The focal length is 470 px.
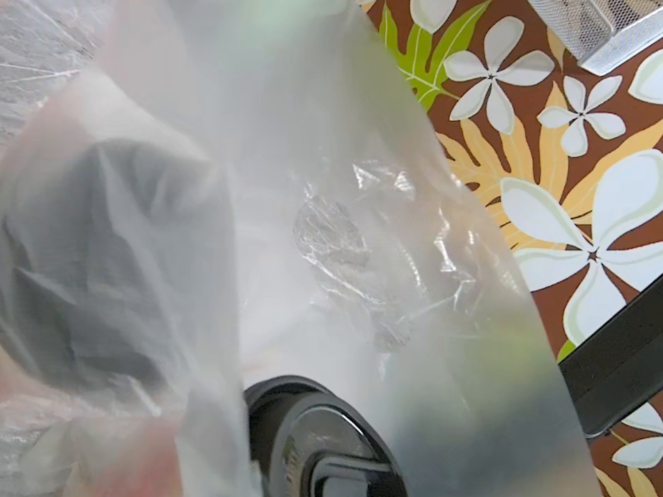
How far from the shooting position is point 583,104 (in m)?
0.701

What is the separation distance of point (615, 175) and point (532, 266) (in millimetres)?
152

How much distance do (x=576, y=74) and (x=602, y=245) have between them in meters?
0.216

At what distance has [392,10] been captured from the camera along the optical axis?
813 millimetres

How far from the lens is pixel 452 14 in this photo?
0.767 m

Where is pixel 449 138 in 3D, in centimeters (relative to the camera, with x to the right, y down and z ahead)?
(17.7, -16.5, 79.8)

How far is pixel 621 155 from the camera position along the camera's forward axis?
0.688 meters

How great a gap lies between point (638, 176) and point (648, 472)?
0.370m

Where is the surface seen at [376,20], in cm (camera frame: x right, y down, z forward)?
(6.8, -36.8, 83.0)

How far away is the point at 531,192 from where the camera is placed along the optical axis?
2.461 ft

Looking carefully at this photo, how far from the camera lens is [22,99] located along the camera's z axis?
0.313 meters

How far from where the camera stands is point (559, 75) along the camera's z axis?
71.0cm

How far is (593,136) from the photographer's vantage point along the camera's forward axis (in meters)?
0.702

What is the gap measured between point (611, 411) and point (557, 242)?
0.348m

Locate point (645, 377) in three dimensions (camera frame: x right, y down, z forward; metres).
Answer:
(0.232, 0.092, 0.419)

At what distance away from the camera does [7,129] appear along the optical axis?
11.65 inches

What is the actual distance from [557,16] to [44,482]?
0.652 metres
